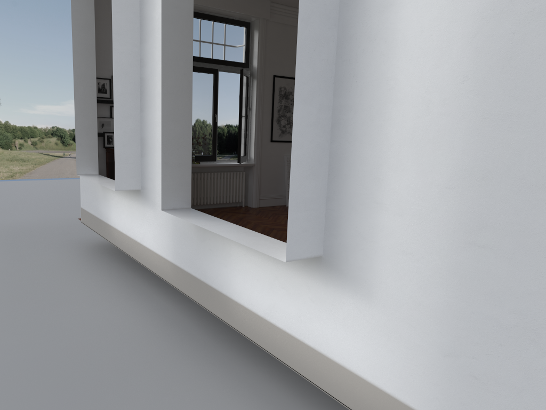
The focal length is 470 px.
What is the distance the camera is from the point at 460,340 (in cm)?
227

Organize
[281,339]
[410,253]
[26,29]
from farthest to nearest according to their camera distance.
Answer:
[26,29]
[281,339]
[410,253]

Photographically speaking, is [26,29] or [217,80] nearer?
[217,80]

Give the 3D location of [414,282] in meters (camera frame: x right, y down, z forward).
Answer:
(0.74, 0.35, 2.46)

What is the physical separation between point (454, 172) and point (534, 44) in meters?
0.61

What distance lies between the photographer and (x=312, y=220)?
2916 mm

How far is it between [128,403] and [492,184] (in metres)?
2.94

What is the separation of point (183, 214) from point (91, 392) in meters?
1.58

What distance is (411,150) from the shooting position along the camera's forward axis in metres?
2.41

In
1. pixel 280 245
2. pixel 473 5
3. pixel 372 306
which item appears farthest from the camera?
pixel 280 245

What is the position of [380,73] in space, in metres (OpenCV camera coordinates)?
(0.58, -0.76, 2.53)

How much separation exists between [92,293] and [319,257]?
145 inches

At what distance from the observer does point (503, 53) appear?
6.56ft

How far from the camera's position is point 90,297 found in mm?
5563

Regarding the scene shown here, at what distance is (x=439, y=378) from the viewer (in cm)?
238

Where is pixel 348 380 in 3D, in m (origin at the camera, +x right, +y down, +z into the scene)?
(0.47, 1.02, 2.91)

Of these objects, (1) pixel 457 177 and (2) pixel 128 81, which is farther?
(2) pixel 128 81

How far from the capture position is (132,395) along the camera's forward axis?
3.63 m

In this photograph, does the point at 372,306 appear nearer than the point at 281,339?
Yes

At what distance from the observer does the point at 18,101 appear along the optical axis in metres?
9.81

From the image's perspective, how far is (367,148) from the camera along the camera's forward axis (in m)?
2.65

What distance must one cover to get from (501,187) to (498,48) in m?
0.59

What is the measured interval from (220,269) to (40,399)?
5.48 feet
